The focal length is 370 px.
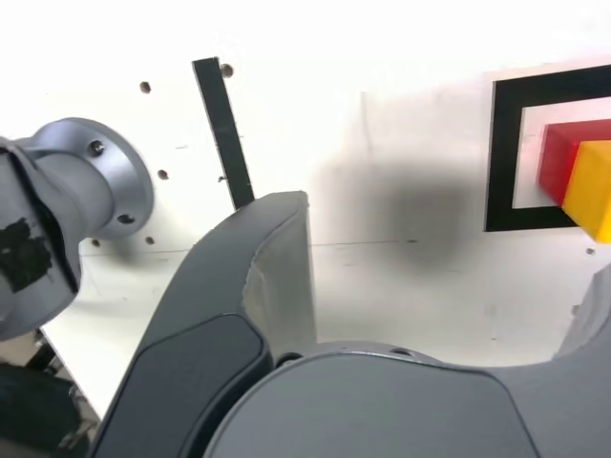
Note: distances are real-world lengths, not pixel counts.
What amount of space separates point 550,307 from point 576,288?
0.080 feet

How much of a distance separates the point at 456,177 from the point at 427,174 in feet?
0.067

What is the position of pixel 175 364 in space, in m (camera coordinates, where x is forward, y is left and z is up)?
(0.067, 0.023, -0.024)

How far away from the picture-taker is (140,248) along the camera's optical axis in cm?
34.1

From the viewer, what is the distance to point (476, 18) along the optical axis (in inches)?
8.34

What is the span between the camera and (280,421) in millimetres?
53

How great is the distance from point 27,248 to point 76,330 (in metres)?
0.245

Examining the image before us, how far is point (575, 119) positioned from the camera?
0.229 m

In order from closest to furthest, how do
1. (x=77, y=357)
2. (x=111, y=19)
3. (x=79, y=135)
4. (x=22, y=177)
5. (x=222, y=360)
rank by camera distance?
(x=222, y=360) → (x=22, y=177) → (x=111, y=19) → (x=79, y=135) → (x=77, y=357)

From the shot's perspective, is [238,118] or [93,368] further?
[93,368]

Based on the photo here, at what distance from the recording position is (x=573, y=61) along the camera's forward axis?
0.703 ft

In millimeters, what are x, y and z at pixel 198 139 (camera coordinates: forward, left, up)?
(278, 78, 67)

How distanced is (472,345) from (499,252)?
0.100 m

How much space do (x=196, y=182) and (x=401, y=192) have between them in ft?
0.521

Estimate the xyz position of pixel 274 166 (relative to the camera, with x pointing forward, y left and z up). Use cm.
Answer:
(27.8, 2.1, 4.7)

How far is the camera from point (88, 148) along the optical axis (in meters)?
0.277

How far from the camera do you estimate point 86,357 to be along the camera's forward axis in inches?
17.38

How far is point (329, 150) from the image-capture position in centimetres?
26.5

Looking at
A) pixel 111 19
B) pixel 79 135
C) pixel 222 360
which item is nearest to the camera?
pixel 222 360

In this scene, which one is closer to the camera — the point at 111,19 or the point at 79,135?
the point at 111,19

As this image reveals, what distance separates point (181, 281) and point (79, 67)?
0.260 metres

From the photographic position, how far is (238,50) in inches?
9.55

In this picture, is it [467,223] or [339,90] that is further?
[467,223]
